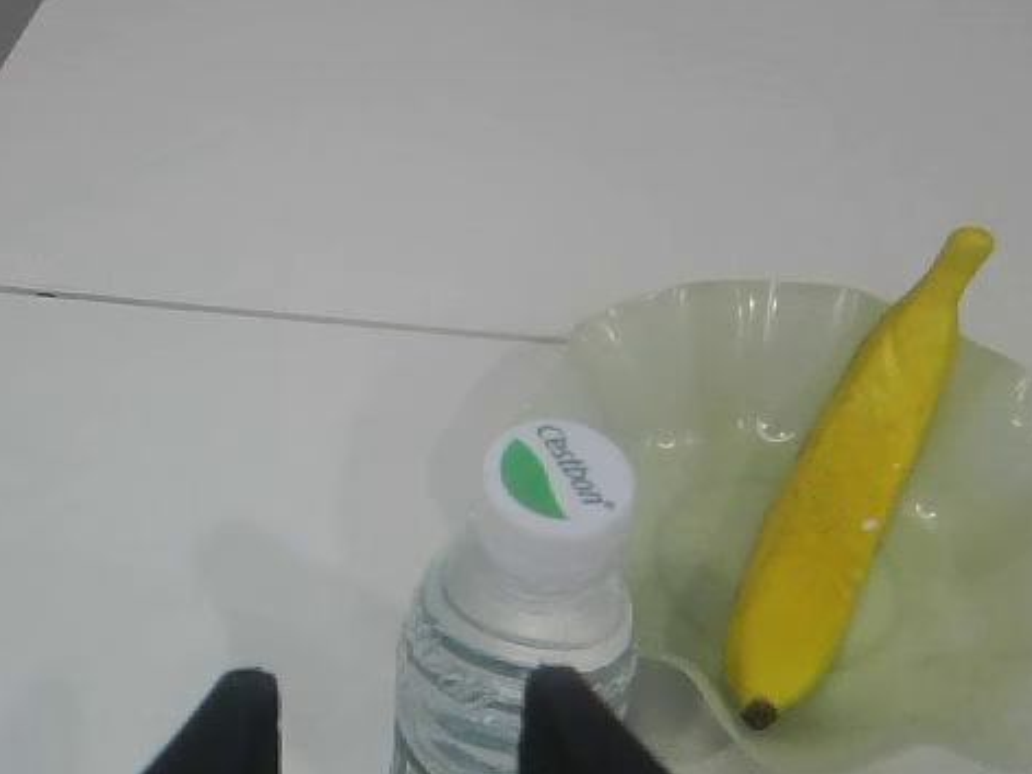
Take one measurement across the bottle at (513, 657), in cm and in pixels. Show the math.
Real size ≈ 5.6 cm
Endpoints: (398, 649), (632, 666)
Size in the image = √((632 − 398)² + (666 − 649)²) = 235 px
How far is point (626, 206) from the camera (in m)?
0.58
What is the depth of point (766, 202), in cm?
58.1
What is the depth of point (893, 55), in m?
0.68
